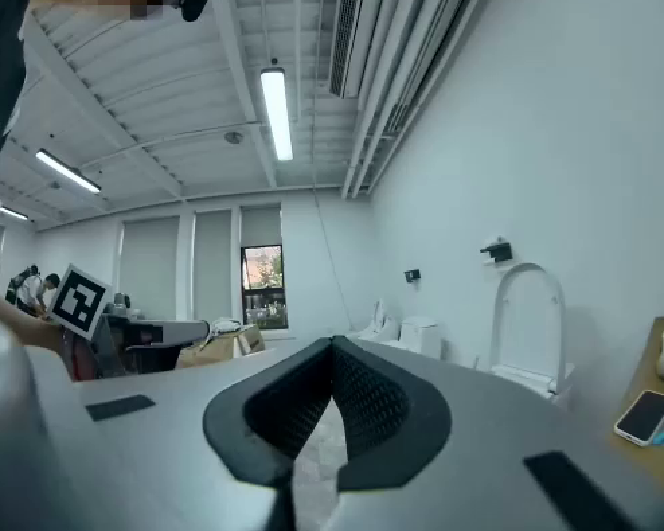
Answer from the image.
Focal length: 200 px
| point (425, 65) depth | 1.11 m |
| point (143, 233) camera range | 2.99 m |
| distance from point (425, 65) to point (233, 295) | 3.68 m |
| point (233, 295) depth | 3.04 m |
